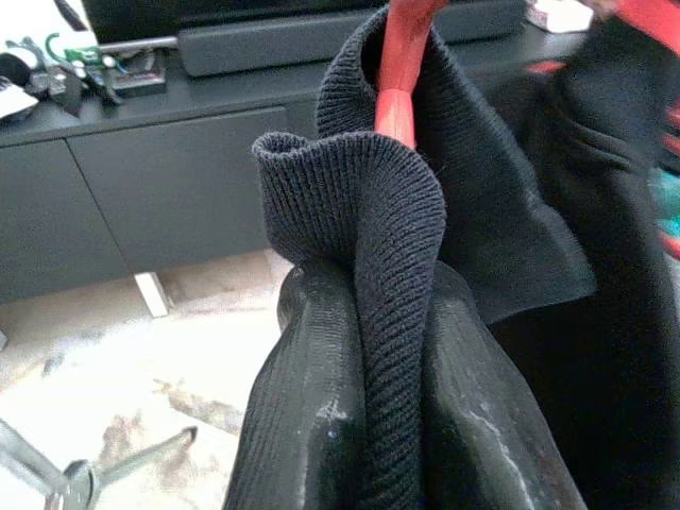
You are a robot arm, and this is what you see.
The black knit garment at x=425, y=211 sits seven centimetres from the camera.
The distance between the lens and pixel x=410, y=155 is seven centimetres.
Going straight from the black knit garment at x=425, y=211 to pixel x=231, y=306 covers one hundred thirteen centimetres.
